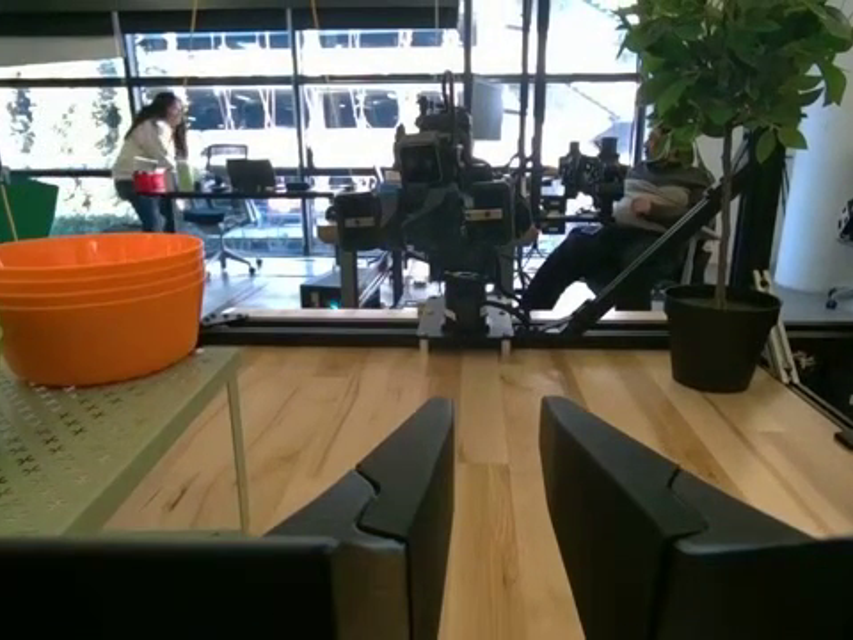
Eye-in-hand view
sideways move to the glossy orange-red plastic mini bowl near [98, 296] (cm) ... left by 18
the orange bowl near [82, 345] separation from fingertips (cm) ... 26
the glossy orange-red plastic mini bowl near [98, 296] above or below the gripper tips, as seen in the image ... above
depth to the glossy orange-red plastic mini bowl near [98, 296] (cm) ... 28
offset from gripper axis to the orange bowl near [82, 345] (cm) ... left by 19 and down by 5
